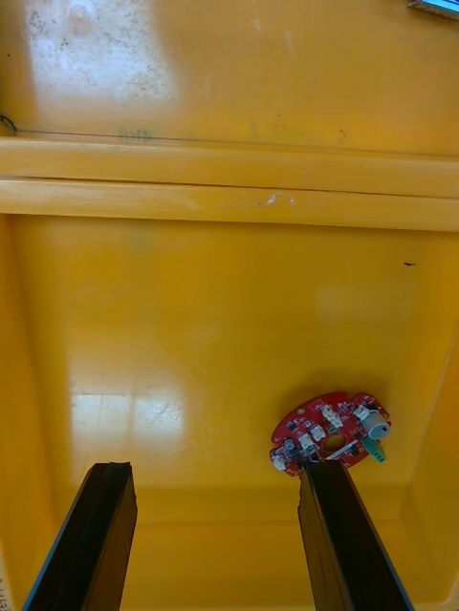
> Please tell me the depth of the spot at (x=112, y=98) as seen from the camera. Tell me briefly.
About 20.6 centimetres from the camera.
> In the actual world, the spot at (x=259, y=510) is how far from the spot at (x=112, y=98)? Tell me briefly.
It's about 32.8 centimetres.
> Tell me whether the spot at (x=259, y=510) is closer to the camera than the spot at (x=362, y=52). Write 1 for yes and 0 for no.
0
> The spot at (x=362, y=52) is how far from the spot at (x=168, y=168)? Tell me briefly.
It comes to 13.5 centimetres.
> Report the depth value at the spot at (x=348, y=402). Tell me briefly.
I'd estimate 27.0 centimetres.
